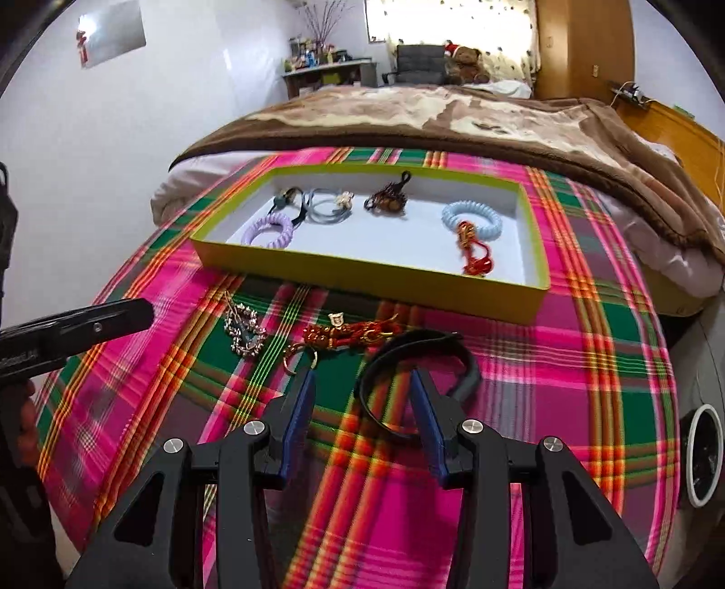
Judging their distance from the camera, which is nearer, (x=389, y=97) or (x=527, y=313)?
(x=527, y=313)

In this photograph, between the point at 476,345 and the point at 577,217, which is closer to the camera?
the point at 476,345

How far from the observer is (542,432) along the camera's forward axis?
0.373 feet

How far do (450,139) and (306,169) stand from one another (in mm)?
314

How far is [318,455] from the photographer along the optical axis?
0.12 metres

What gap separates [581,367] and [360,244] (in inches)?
7.35

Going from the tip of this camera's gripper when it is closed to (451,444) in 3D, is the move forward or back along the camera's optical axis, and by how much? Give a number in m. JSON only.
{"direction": "back", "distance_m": 0.059}

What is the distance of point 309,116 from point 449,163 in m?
0.66

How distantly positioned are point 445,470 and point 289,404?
55 mm

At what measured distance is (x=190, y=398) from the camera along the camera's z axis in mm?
147

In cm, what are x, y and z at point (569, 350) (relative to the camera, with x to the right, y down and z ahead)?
(13.3, 2.9, 13.9)

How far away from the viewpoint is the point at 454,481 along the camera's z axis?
0.207 feet

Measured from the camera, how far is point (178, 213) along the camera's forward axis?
0.33 metres

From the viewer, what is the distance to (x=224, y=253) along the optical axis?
0.668 feet

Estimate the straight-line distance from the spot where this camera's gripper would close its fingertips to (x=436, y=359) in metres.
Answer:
0.05

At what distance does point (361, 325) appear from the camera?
167 mm

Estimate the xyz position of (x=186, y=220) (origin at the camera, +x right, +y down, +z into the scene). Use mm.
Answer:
(-230, -111, 306)

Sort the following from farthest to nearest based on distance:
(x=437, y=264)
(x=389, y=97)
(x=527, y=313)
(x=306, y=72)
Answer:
(x=306, y=72) > (x=389, y=97) > (x=437, y=264) > (x=527, y=313)

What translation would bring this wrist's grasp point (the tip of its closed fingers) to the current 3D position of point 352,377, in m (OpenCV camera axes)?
(-0.005, 0.004, 0.021)

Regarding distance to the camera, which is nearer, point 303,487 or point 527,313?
point 303,487

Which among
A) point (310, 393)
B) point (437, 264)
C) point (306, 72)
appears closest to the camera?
point (310, 393)

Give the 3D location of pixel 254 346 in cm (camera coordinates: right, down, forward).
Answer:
(-6.7, 2.7, 16.7)

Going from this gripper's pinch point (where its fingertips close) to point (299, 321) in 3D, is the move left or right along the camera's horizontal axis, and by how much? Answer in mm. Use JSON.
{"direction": "left", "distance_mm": 41}

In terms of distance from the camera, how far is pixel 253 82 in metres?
1.49

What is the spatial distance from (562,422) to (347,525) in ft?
0.41

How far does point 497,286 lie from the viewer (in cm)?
14.1

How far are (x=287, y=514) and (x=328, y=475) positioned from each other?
0.098 ft
